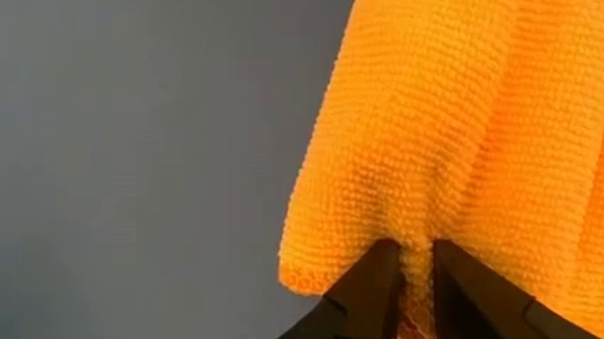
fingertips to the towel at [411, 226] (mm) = 9
